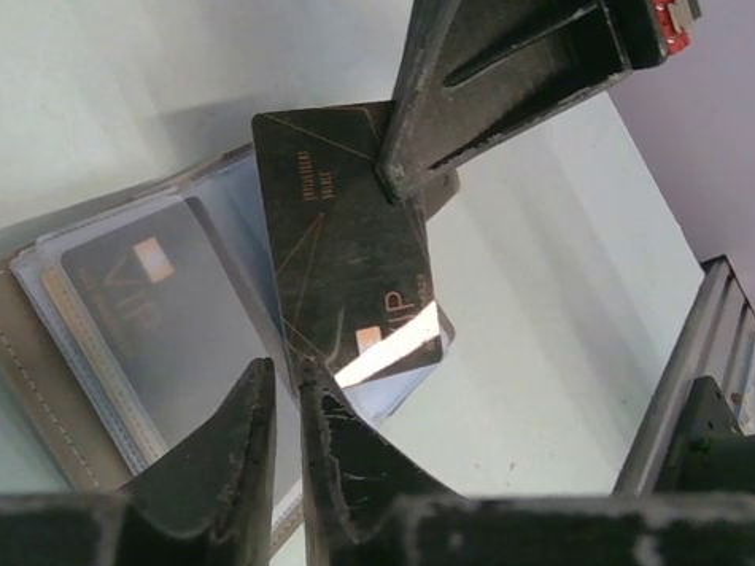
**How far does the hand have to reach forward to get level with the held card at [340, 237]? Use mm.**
63 millimeters

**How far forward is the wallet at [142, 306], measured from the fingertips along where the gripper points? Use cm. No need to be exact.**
3 centimeters

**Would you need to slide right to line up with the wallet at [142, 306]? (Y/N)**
N

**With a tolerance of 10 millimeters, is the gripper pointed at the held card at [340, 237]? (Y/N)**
N

